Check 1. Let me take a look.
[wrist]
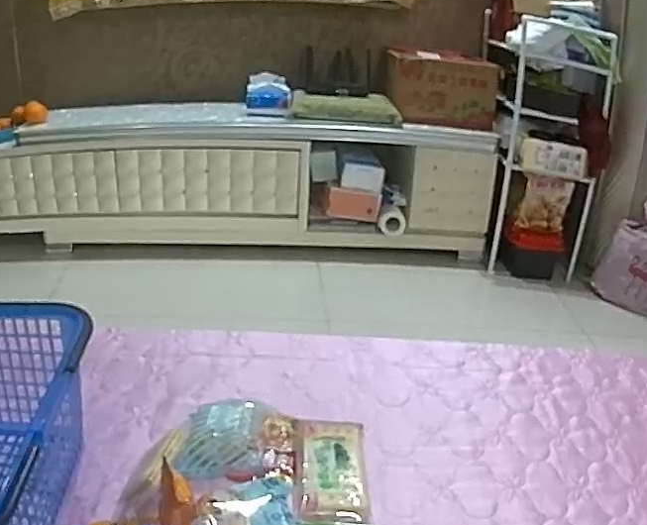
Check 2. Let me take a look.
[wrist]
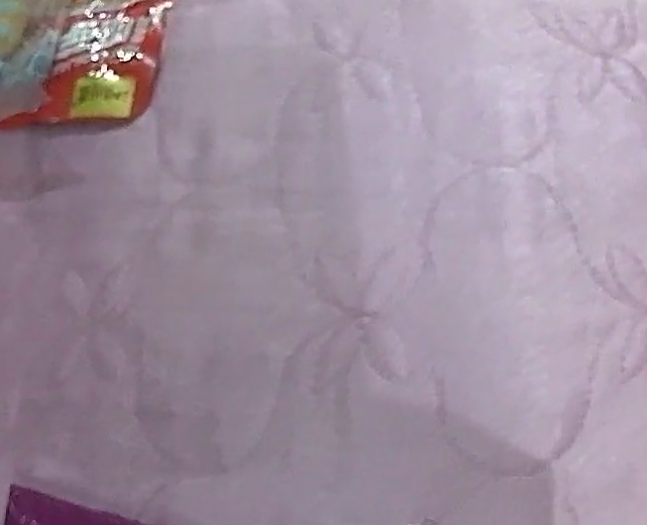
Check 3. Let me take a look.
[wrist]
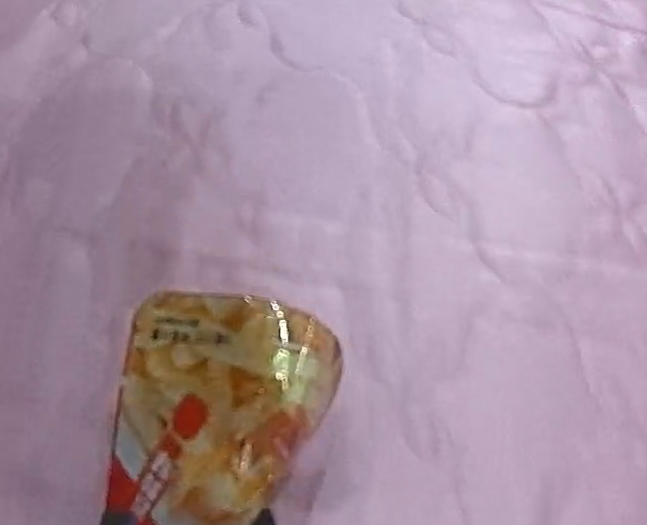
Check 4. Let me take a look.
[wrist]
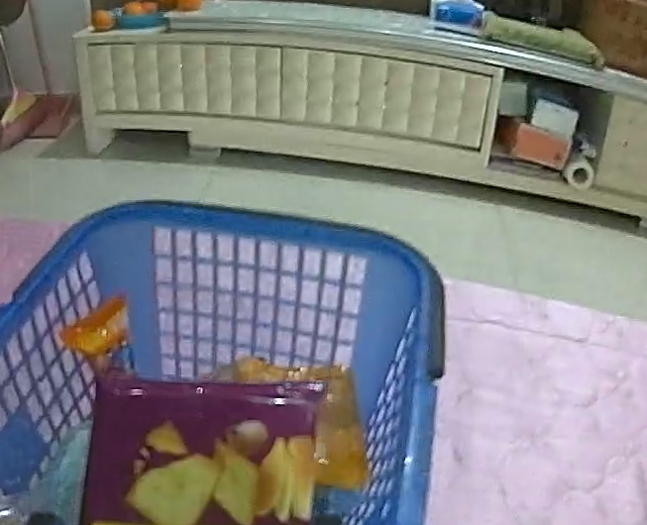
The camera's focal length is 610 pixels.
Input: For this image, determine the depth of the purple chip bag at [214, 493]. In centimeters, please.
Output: 11.3
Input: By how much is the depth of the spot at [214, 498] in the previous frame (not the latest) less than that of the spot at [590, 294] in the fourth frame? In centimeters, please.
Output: 119.2
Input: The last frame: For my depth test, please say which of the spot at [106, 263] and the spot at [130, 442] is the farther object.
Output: spot at [106, 263]
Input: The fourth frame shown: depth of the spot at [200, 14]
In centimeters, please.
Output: 147.8
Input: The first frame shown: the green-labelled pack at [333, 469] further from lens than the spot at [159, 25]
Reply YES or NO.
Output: NO.
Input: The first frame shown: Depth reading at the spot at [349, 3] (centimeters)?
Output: 186.0
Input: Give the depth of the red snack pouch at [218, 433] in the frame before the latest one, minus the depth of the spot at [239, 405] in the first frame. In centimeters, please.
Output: -40.6
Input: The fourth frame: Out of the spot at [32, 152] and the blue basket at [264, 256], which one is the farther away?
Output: spot at [32, 152]
